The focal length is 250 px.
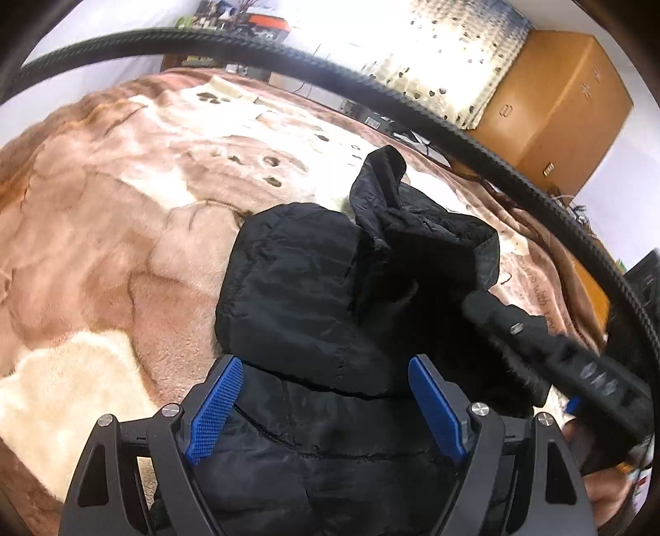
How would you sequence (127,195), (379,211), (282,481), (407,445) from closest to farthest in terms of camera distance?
(282,481)
(407,445)
(127,195)
(379,211)

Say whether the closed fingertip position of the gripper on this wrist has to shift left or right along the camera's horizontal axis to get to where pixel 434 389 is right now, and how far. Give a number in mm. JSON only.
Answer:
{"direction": "right", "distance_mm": 43}

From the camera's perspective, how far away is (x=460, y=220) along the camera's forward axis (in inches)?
16.23

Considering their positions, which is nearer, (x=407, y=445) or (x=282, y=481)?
(x=282, y=481)

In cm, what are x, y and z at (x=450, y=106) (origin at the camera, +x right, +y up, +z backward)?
(89.3, 131.8, -133.6)

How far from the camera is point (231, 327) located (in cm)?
17.9

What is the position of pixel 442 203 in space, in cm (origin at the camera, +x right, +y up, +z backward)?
(35.8, 26.1, -70.1)

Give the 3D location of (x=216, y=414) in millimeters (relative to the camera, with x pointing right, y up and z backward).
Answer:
(-43, -49, -82)

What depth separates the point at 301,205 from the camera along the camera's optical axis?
24.2cm

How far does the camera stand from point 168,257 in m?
0.22

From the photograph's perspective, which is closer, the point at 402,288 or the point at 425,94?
the point at 402,288

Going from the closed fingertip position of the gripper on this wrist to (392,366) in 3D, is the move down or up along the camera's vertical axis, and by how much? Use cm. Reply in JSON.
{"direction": "down", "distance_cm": 3.1}

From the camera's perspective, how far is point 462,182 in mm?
1028

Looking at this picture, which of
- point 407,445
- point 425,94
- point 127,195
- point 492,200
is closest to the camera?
point 407,445

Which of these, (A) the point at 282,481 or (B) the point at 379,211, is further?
(B) the point at 379,211

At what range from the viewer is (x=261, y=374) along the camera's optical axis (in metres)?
0.17

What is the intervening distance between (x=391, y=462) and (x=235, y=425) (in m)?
0.12

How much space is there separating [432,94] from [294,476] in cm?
208.1

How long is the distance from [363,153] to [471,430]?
75.6 cm

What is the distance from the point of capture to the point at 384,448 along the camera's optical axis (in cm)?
17.2

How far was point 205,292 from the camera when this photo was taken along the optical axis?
0.737 ft

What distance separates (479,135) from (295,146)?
1.52 metres

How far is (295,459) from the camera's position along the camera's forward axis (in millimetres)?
143

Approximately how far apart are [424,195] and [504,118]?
130.9 centimetres

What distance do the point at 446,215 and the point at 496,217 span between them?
71.3 centimetres

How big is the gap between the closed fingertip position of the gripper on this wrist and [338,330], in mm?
72

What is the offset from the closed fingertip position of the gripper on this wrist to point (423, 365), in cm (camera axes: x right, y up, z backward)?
(4.4, -0.1, 2.5)
